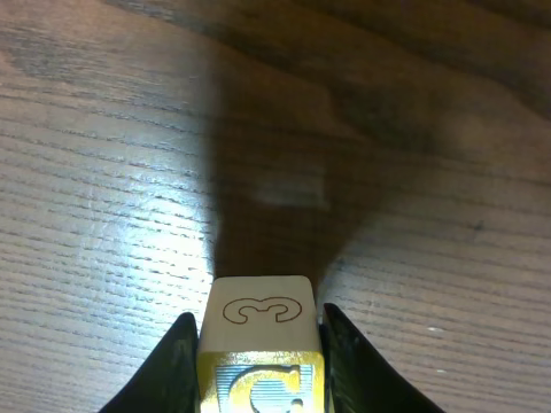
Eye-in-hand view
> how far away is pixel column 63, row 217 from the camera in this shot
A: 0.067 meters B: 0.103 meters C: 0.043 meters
B
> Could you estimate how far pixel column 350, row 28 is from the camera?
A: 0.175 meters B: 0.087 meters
B
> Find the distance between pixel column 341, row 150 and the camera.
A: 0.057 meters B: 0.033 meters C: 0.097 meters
C
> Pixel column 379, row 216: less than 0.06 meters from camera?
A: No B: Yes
A
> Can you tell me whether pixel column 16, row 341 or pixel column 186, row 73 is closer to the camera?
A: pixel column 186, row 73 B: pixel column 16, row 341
A
